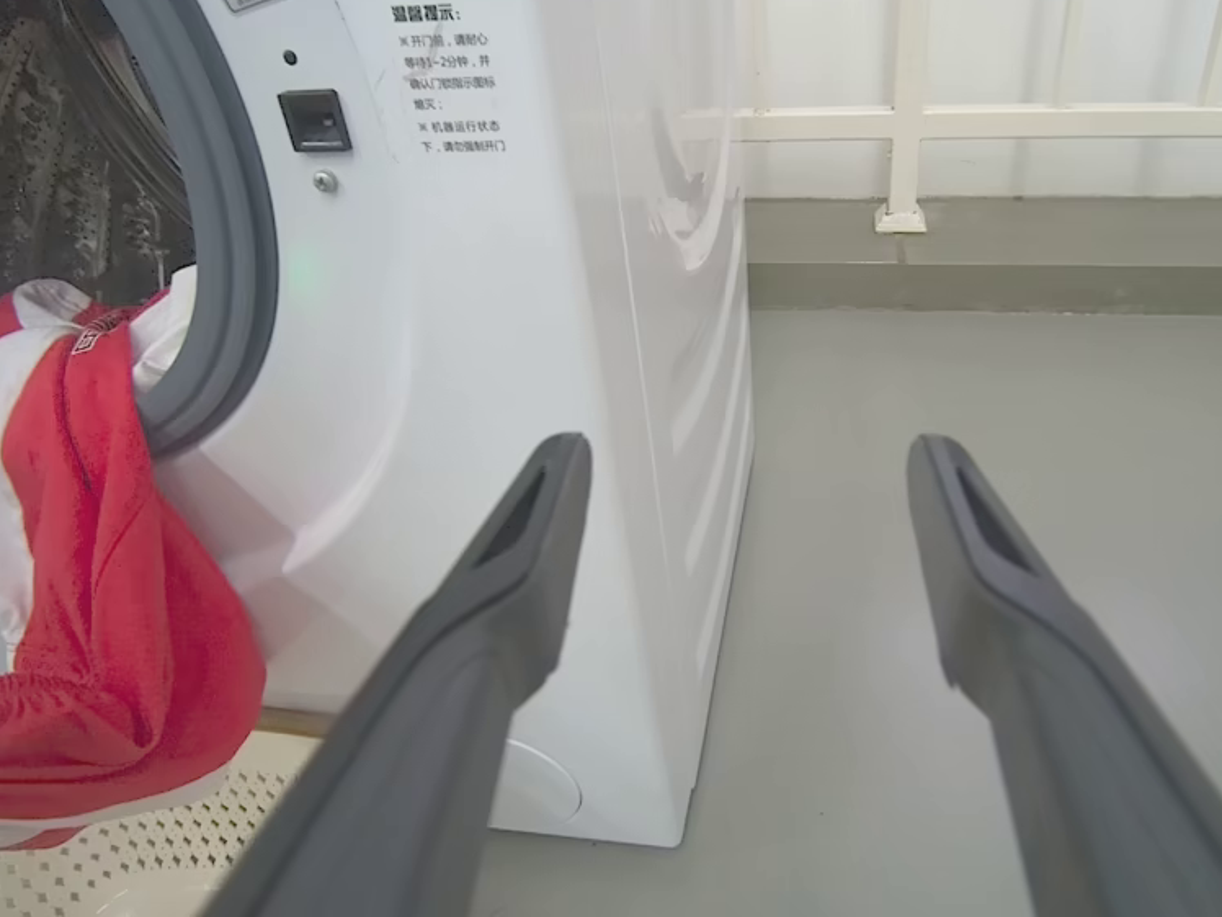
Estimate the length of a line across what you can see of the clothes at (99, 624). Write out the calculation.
Real size ≈ 25.2 cm
Opposite edges: (90, 297), (105, 819)
Apparent size = sqrt((105 - 90)^2 + (819 - 297)^2) = 522 px
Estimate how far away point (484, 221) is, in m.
0.274
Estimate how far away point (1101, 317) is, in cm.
103.0
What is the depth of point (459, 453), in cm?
32.9
